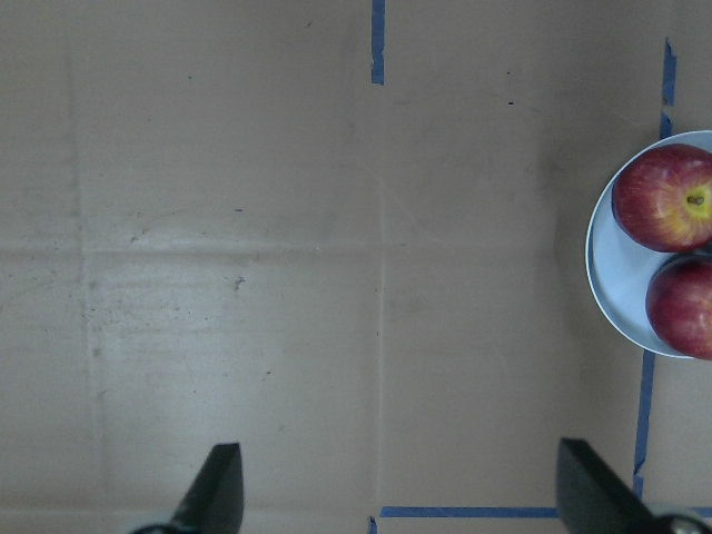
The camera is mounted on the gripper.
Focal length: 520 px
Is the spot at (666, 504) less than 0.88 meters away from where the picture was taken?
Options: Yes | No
Yes
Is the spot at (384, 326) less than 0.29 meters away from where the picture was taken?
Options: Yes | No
No
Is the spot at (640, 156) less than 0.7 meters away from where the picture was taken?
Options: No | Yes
Yes
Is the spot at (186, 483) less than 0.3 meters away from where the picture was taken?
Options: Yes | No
No
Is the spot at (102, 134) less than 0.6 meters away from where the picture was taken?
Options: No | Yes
Yes
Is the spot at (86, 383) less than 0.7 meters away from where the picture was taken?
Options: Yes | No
Yes
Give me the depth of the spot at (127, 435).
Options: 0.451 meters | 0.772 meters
0.451 meters
